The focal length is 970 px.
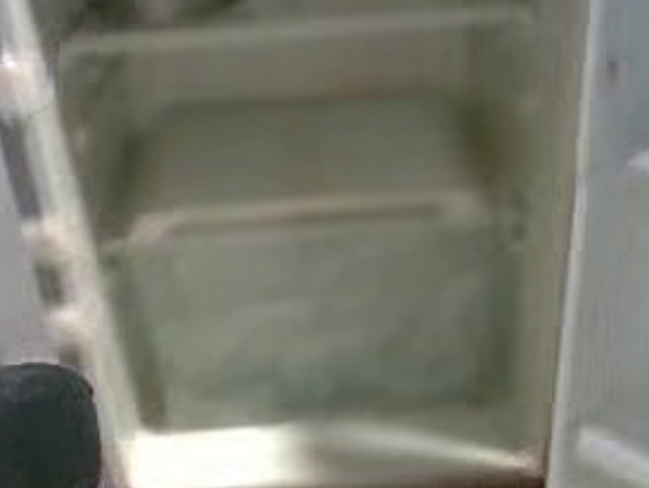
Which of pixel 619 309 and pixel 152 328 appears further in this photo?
pixel 152 328

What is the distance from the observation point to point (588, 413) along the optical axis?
2.248 ft

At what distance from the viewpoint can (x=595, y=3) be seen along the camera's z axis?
0.560 m

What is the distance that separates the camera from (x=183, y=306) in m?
0.891

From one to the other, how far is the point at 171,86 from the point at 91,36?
0.867 feet

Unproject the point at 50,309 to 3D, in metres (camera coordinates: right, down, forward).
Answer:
(-0.223, 0.054, 0.788)

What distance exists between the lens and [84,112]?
82.7 cm

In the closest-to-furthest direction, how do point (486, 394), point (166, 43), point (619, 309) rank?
point (619, 309)
point (166, 43)
point (486, 394)

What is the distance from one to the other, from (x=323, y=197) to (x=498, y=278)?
18.0 centimetres

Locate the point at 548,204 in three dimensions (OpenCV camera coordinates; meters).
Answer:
(0.184, -0.031, 0.796)

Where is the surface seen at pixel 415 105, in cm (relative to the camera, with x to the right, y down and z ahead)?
(9.4, -13.9, 100.1)

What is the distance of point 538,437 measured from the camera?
2.916 feet

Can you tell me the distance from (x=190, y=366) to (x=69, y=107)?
272 mm

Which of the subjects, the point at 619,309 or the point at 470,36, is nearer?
the point at 619,309

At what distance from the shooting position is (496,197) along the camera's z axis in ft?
2.818

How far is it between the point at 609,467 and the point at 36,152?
0.482 metres

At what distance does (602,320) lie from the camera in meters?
0.643

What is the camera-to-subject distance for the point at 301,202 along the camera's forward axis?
85.6 centimetres

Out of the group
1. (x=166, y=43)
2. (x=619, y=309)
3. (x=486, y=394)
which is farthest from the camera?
(x=486, y=394)

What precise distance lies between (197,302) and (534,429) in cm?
33.9

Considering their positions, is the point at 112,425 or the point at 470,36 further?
the point at 470,36

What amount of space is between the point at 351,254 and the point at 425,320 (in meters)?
0.103

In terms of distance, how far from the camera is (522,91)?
850 mm
